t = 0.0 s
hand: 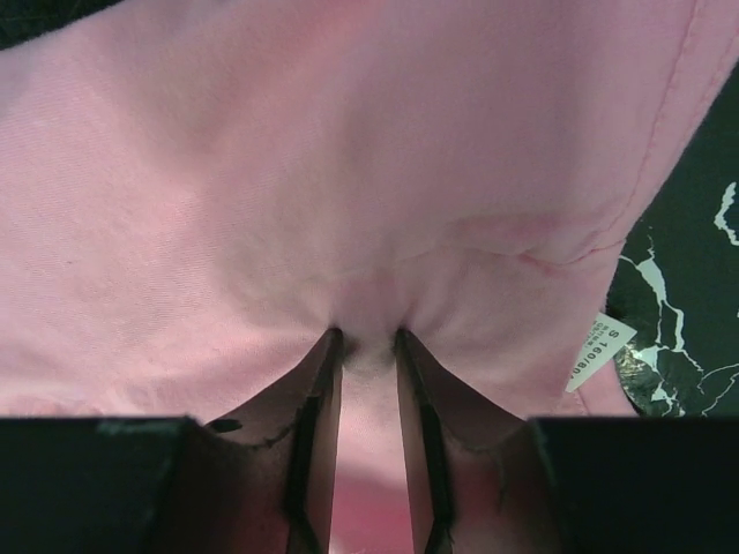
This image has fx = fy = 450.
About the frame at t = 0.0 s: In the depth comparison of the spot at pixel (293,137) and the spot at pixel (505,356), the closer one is the spot at pixel (293,137).
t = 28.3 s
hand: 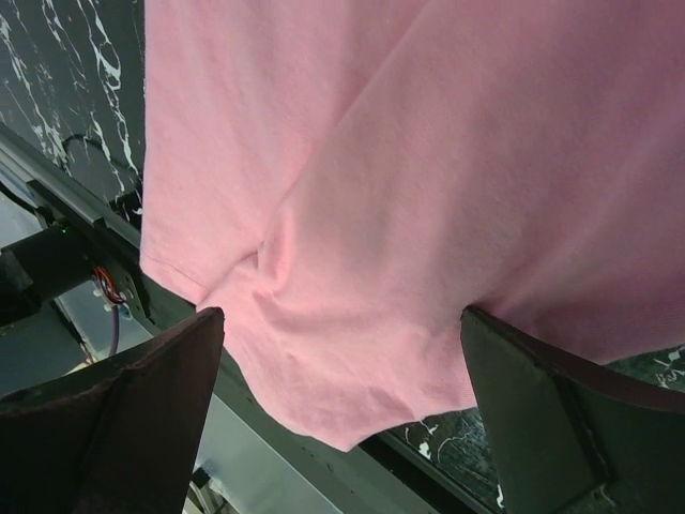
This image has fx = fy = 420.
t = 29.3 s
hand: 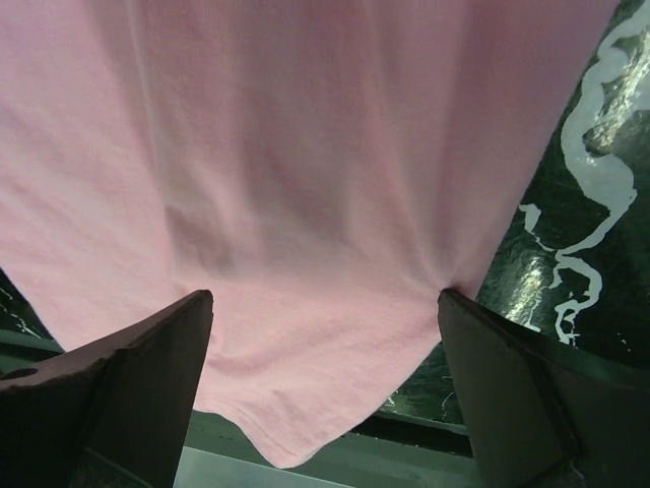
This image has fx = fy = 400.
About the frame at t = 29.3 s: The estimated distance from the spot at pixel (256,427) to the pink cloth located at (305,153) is 8 in.
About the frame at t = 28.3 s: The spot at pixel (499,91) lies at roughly 4 in from the camera.
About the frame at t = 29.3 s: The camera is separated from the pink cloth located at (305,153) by 5 in.
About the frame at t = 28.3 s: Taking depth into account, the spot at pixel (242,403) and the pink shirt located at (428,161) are 12 in apart.
